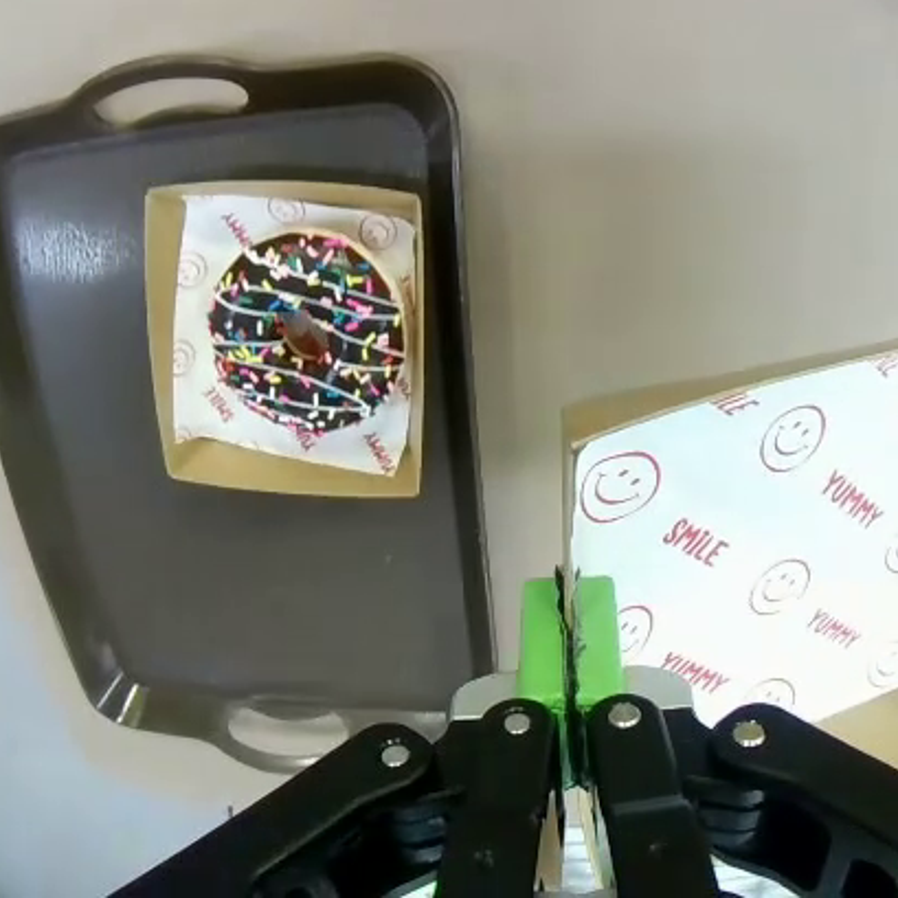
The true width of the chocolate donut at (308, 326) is 9.2 centimetres.
